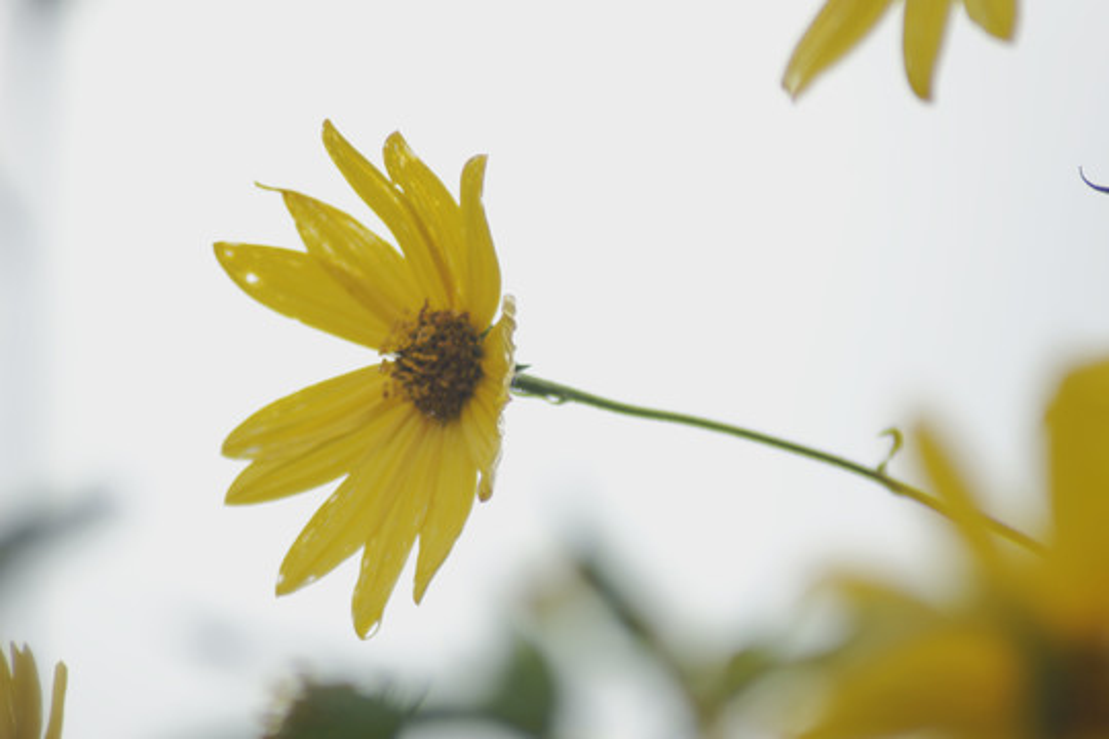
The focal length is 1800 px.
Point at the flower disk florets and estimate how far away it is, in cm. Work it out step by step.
Pixel: (436, 362)
Endpoints: (432, 310), (440, 421)
Size in pixels = sqrt((440 - 432)^2 + (421 - 310)^2) = 111 px
Actual size ≈ 1.7 cm
Depth = focal length * actual size / size in pixels = 1800 * 1.7 / 111 = 27.6 cm
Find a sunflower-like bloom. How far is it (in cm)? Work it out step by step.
Pixel: (393, 401)
Endpoints: (360, 635), (401, 138)
Size in pixels = sqrt((401 - 360)^2 + (635 - 138)^2) = 499 px
Actual size ≈ 7.2 cm
Depth = focal length * actual size / size in pixels = 1800 * 7.2 / 499 = 26.0 cm
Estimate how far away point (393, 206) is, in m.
0.25
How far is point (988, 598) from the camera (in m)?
0.14
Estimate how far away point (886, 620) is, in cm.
13.8
